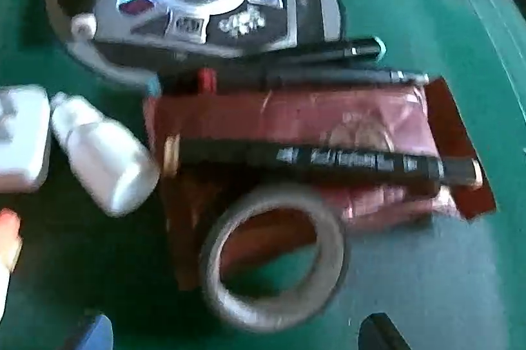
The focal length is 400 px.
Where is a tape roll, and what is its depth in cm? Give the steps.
Pixel: (276, 313)
Opposite edges: (217, 316), (328, 205)
Apparent size = √((328 - 217)² + (316 - 205)²) = 157 px
True size ≈ 5.6 cm
Depth = focal length · true size / apparent size = 400 · 5.6 / 157 = 14.3 cm
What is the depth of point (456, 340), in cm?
17.9
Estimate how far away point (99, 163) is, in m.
0.143
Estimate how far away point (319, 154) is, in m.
0.149
